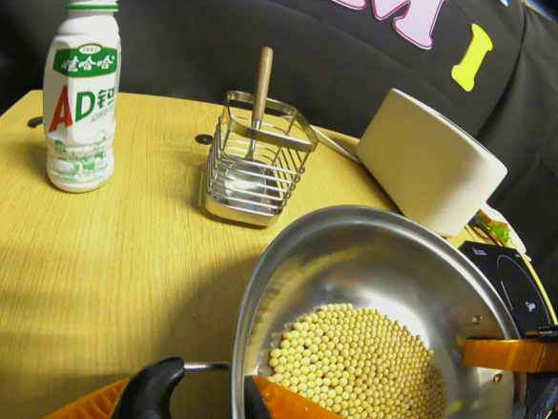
Checking: how far is point [296, 380] from my camera right now in centimetres? Leave out the unit.
Answer: 17.1
Determine whether point [32, 125] is located at a distance greater than 58 centimetres from the camera. True or false?
Answer: False.
quick q: point [261, 75] farther from cam than point [93, 306]? True or false?
Answer: True.
depth of point [243, 238]
Give it in centimetres. Leave out the unit.
Answer: 27.6
how far behind point [107, 176], depth-wise, is point [183, 166] in centimetres? Leave out the unit.
Answer: 8.1
Give me the direct distance from point [296, 380] to point [32, 125]. Give it in centimetres. Leave out the unit.
Answer: 41.3
